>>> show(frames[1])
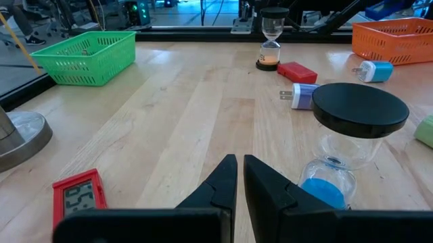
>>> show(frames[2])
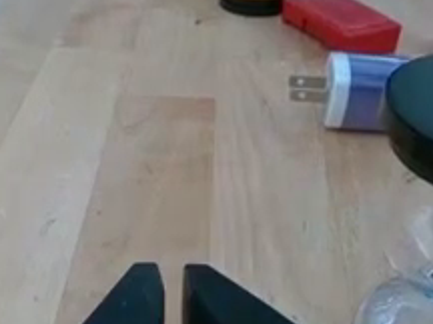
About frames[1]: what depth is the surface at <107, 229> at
1.4 in
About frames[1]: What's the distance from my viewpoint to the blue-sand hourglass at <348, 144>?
4.7 in
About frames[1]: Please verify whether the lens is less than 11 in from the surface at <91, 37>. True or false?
false
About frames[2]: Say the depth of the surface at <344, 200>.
10.3 in
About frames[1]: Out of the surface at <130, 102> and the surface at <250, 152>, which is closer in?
the surface at <250, 152>
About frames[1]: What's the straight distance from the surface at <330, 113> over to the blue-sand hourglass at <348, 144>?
1.0 in
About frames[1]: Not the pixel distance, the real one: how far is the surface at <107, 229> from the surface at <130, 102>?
12.3 in
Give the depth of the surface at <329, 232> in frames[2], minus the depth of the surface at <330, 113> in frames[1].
5.4 in
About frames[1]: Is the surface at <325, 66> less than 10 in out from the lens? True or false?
false
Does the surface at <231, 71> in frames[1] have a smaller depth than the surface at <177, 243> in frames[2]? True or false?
false
